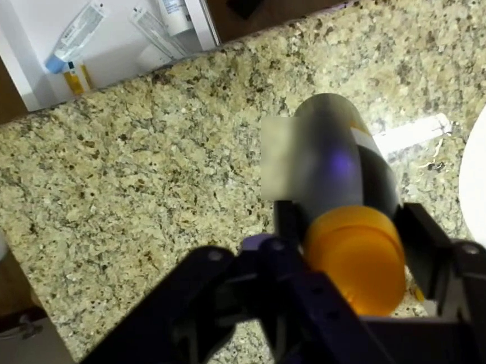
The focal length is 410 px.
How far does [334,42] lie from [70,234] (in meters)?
0.37

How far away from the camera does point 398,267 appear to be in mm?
131

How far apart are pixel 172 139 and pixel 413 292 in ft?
1.17

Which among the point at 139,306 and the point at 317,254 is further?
the point at 317,254

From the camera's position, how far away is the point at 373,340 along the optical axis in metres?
0.08

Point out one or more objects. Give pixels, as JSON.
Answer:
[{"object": "bottle", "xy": [329, 150]}]

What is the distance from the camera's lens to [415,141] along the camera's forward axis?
461mm

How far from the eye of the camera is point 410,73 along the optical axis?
440 mm

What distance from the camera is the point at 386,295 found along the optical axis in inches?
5.20

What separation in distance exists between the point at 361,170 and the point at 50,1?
523 millimetres

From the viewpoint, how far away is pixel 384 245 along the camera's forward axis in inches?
5.14

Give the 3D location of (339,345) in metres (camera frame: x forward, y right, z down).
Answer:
(0.076, 0.018, 0.031)

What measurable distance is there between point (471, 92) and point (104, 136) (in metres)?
0.41

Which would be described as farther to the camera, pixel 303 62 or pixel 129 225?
pixel 129 225

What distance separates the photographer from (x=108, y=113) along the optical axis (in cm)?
46.1

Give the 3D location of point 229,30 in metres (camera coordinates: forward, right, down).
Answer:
(1.280, -0.040, -0.472)

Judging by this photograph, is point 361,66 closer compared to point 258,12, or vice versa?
point 361,66

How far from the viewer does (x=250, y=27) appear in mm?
1277
